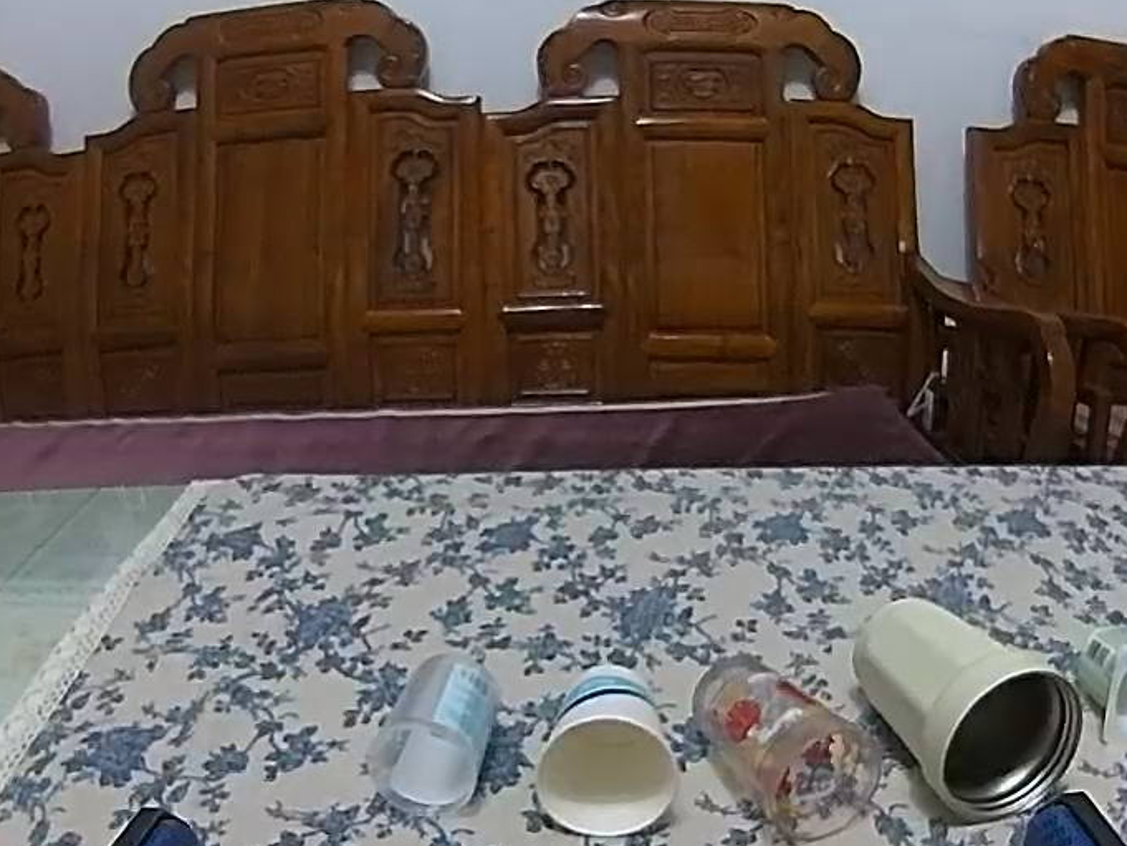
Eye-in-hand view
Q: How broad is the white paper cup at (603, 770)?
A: 6.9 cm.
